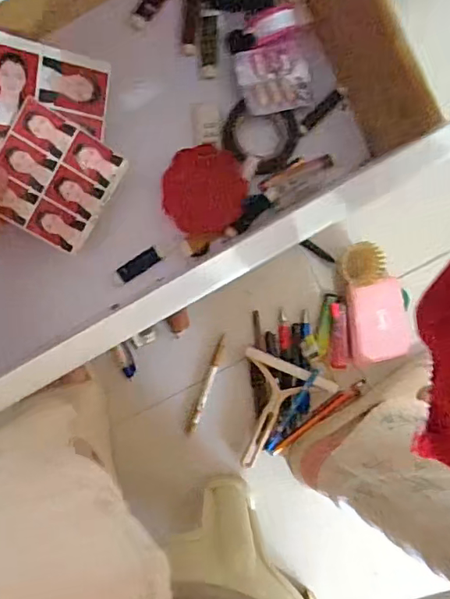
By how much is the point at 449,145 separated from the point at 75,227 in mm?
270

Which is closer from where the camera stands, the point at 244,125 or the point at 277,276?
the point at 244,125

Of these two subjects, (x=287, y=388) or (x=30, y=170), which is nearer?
(x=30, y=170)

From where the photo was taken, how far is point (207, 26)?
0.455 m

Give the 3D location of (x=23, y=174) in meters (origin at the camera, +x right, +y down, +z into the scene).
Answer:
(-0.150, -0.093, 0.388)

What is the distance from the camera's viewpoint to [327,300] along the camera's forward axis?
0.653 metres

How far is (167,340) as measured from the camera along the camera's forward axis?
0.636m

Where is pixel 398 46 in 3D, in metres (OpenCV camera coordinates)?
(0.122, -0.179, 0.385)

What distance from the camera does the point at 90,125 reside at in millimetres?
401

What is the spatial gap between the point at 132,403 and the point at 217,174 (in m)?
0.330

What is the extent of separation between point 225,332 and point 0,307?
277mm

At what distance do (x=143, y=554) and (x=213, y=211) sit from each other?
28.9 centimetres

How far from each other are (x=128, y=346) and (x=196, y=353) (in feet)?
0.275

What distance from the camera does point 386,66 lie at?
1.337ft

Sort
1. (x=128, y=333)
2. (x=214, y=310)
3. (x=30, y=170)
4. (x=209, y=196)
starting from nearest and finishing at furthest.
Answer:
(x=128, y=333) → (x=30, y=170) → (x=209, y=196) → (x=214, y=310)

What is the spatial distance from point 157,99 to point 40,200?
0.140 metres

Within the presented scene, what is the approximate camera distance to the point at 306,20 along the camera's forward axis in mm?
452

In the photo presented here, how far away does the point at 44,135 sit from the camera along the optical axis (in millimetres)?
385

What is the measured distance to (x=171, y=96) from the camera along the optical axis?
45.7 centimetres

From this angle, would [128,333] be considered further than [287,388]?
No

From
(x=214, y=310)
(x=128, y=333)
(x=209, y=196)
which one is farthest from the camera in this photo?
(x=214, y=310)

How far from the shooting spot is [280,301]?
0.657m

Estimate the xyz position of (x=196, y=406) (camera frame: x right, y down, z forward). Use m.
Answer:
(-0.037, 0.137, 0.654)
